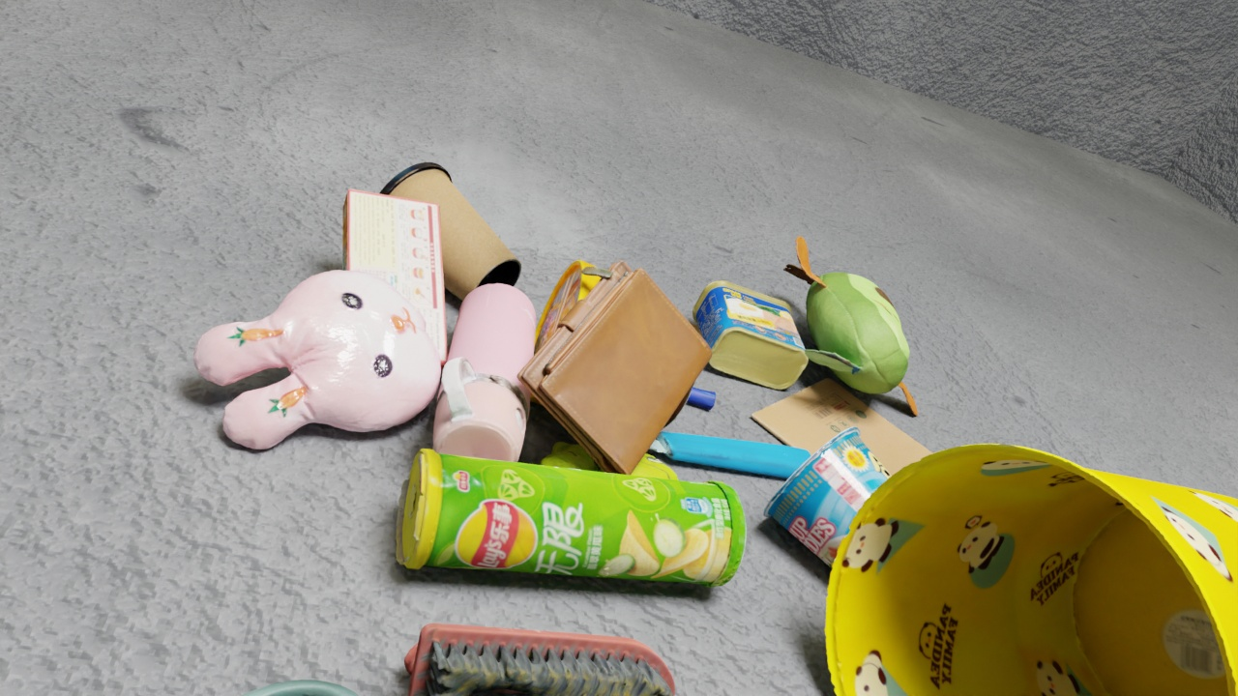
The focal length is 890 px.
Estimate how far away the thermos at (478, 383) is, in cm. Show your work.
Edges: (499, 283), (475, 457)
True size across the view ≈ 13.0 cm
Size in the image = √((499 - 475)² + (457 - 283)²) = 176 px
Depth = focal length × true size / size in the image = 890 × 13.0 / 176 = 65.7 cm
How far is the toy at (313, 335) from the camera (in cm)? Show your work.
Edges: (221, 422), (430, 334)
True size across the view ≈ 15.6 cm
Size in the image = √((430 - 221)² + (422 - 334)²) = 227 px
Depth = focal length × true size / size in the image = 890 × 15.6 / 227 = 61.2 cm
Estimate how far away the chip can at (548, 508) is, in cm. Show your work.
Edges: (398, 508), (745, 528)
True size across the view ≈ 22.2 cm
Size in the image = √((745 - 398)² + (528 - 508)²) = 348 px
Depth = focal length × true size / size in the image = 890 × 22.2 / 348 = 56.8 cm
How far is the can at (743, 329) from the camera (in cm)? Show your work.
Edges: (692, 318), (808, 357)
True size across the view ≈ 12.0 cm
Size in the image = √((808 - 692)² + (357 - 318)²) = 122 px
Depth = focal length × true size / size in the image = 890 × 12.0 / 122 = 87.5 cm
